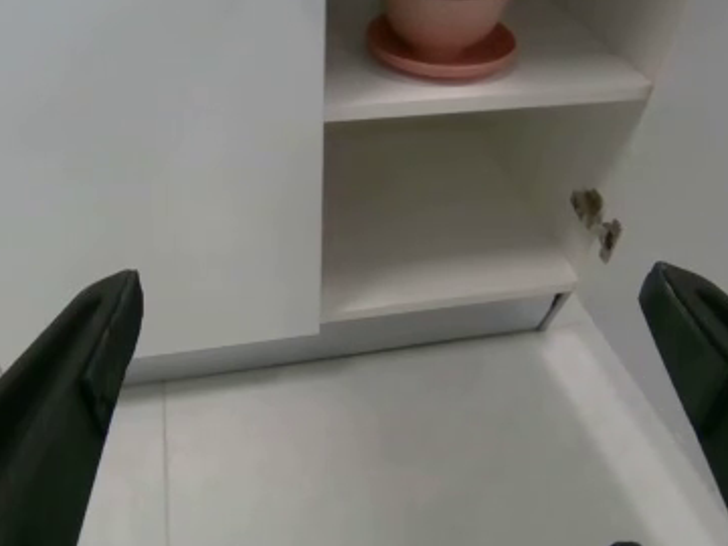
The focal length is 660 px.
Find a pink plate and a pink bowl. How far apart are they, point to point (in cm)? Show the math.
Pink plate: pixel (488, 55), depth ≈ 66.5 cm
Pink bowl: pixel (458, 15), depth ≈ 63.0 cm
Offset in the image plane ≈ 4.4 cm
Depth offset = 66.5 − 63.0 = 3.5 cm
Distance = √(offset in the image plane² + depth offset²) = √(4.4² + 3.5²) = 5.6 cm
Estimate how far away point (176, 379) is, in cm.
84.0
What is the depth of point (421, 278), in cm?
83.9
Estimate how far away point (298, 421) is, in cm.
80.8
